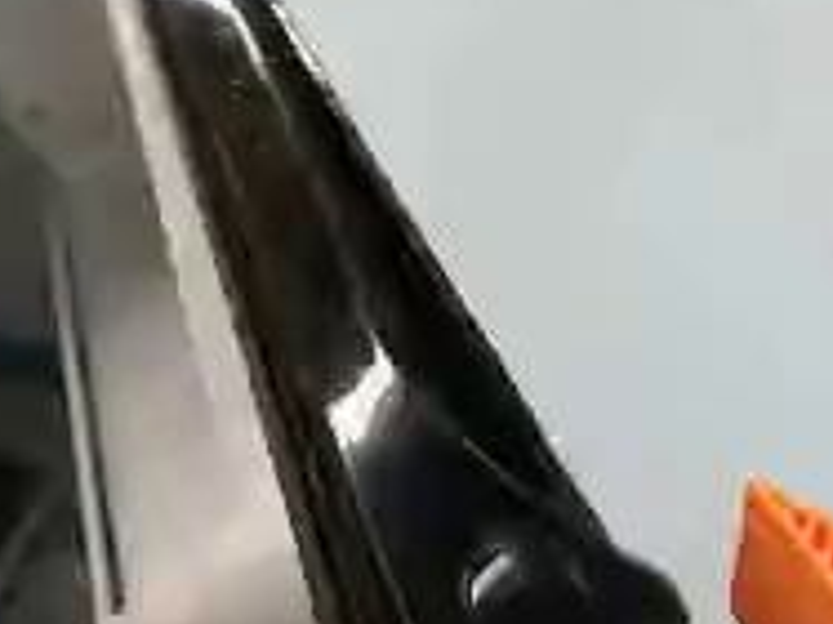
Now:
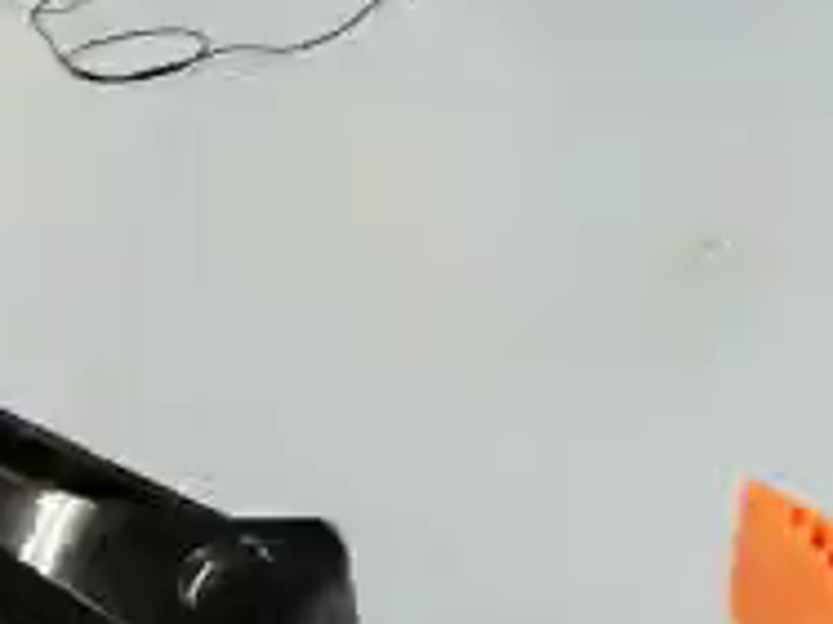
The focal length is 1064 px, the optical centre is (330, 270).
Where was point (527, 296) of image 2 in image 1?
out of view
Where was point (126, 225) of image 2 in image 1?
[558, 75]
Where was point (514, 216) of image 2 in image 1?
out of view
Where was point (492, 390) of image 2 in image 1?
out of view
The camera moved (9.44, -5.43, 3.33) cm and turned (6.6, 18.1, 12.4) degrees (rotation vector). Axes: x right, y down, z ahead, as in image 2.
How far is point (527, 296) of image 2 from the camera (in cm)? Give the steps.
Match in image 1: out of view, so can't triangulate
Depth ≈ 150.8 cm
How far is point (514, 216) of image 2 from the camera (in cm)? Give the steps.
Match in image 1: out of view, so can't triangulate
Depth ≈ 168.2 cm
